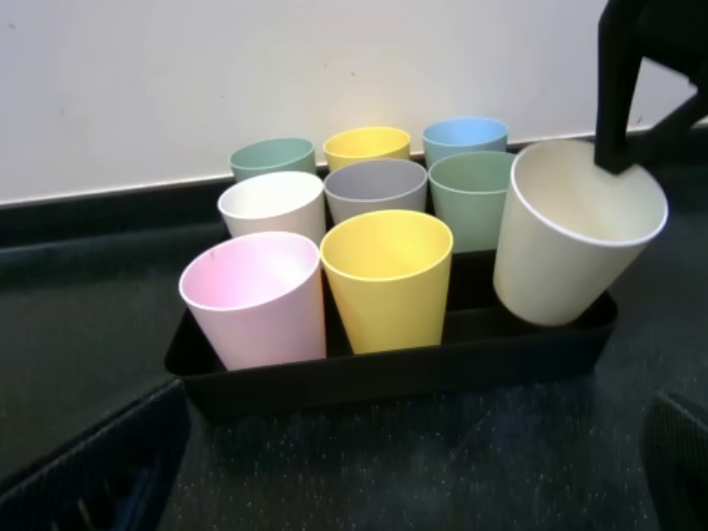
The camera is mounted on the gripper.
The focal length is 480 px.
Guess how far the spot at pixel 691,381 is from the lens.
Roughly 0.258 meters.
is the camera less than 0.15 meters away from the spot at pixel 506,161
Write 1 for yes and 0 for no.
0
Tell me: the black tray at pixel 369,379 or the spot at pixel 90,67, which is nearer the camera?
the black tray at pixel 369,379
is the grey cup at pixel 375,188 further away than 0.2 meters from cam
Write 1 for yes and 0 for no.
1
